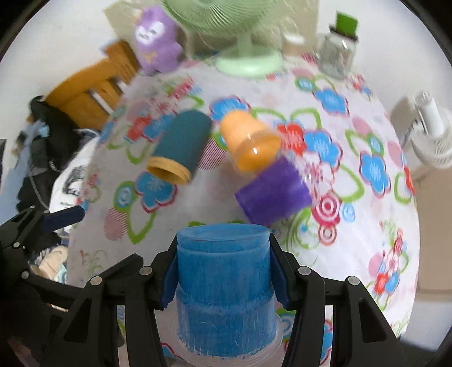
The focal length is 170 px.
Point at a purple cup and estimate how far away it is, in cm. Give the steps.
Position in the image: (278, 192)
Opposite edges: (244, 212), (301, 178)
Size in the image = √((301 − 244)² + (212 − 178)²) = 66 px
Physical size ≈ 6.9 cm
Distance = focal length × physical size / size in the image = 170 × 6.9 / 66 = 17.8 cm
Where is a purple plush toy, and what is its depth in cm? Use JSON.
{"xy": [159, 50], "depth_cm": 31.1}
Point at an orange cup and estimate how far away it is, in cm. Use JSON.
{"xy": [253, 144], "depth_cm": 18.4}
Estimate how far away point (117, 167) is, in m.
0.289
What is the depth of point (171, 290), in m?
0.078
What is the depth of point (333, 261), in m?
0.188
